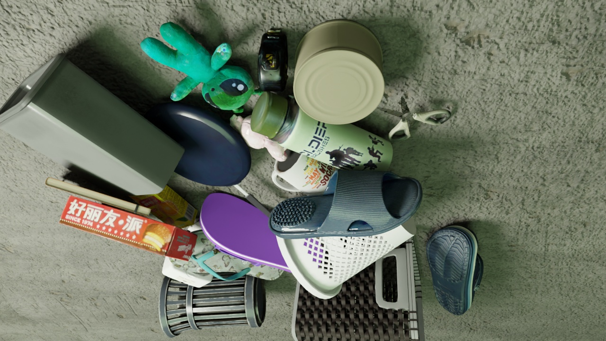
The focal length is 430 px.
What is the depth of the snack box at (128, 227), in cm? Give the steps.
Opposite edges: (64, 207), (193, 249)
Physical size parallel to the image plane ≈ 26.9 cm
Apparent size = √((193 − 64)² + (249 − 207)²) = 136 px
Depth = focal length × physical size / apparent size = 430 × 26.9 / 136 = 85.1 cm
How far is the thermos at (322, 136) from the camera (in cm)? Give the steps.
Opposite edges: (253, 108), (388, 167)
Physical size parallel to the image plane ≈ 23.5 cm
Apparent size = √((388 − 253)² + (167 − 108)²) = 147 px
Depth = focal length × physical size / apparent size = 430 × 23.5 / 147 = 68.7 cm
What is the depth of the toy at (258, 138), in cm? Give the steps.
Opposite edges: (233, 115), (281, 161)
Physical size parallel to the image plane ≈ 11.1 cm
Apparent size = √((281 − 233)² + (161 − 115)²) = 66 px
Depth = focal length × physical size / apparent size = 430 × 11.1 / 66 = 72.3 cm
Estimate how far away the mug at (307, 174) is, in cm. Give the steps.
Opposite edges: (274, 165), (327, 185)
Physical size parallel to the image plane ≈ 10.2 cm
Apparent size = √((327 − 274)² + (185 − 165)²) = 57 px
Depth = focal length × physical size / apparent size = 430 × 10.2 / 57 = 76.9 cm
